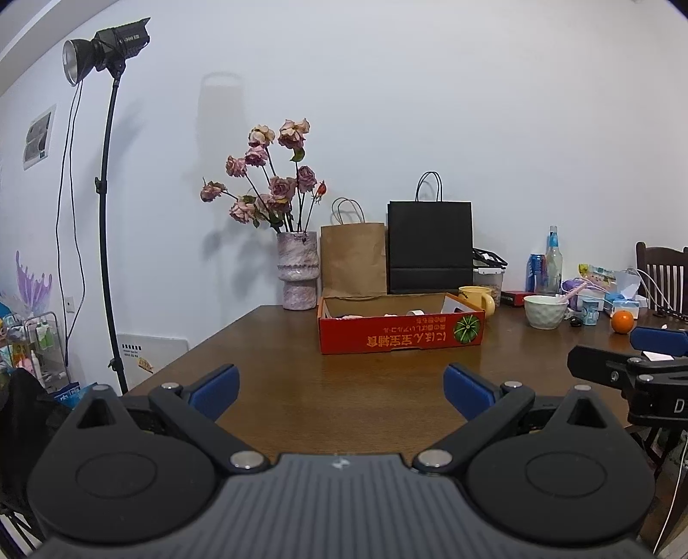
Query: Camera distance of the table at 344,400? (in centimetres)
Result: The table at 344,400 is at a depth of 41.0 cm.
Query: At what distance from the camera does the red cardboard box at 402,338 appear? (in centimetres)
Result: The z-distance from the camera to the red cardboard box at 402,338 is 58.1 cm.
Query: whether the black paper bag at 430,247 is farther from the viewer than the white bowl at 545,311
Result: yes
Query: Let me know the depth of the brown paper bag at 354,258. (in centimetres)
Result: The camera sees the brown paper bag at 354,258 at a depth of 97.6 cm.
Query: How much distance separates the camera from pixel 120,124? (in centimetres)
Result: The camera sees pixel 120,124 at a depth of 105.4 cm.
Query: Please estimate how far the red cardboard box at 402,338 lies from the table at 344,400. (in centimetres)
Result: Between the red cardboard box at 402,338 and the table at 344,400, the distance is 21.0 cm.
